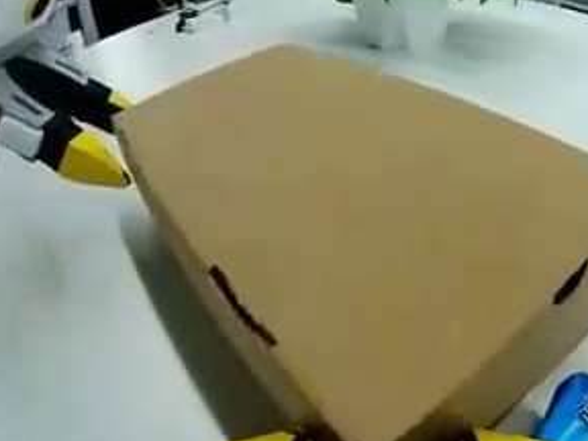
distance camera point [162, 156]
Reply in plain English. Measured from the camera, point [162, 156] is 21 cm away.
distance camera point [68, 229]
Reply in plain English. Measured from the camera, point [68, 229] is 36 cm away.
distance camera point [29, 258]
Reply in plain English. Measured from the camera, point [29, 258] is 34 cm away.
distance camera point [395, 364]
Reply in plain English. Measured from the camera, point [395, 364] is 10 cm away.
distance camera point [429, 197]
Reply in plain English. Measured from the camera, point [429, 197] is 14 cm away.
